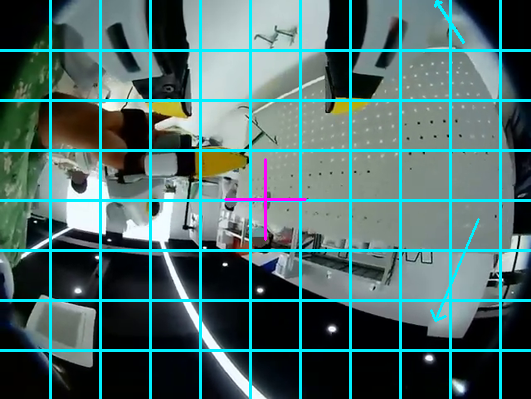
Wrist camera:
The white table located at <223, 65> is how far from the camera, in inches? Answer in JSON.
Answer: {"value_in": 13.7}
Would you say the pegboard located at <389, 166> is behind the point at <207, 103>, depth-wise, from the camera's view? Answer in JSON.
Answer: {"value": false}
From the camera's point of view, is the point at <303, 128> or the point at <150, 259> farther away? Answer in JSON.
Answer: {"value": "point at <150, 259>"}
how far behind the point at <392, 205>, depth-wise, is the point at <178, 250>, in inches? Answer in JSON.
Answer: {"value_in": 189.2}
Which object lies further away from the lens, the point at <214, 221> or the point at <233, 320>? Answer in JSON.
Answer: {"value": "point at <214, 221>"}
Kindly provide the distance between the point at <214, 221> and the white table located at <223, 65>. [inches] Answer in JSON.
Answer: {"value_in": 210.8}
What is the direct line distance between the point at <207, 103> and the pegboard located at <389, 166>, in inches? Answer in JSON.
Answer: {"value_in": 22.8}
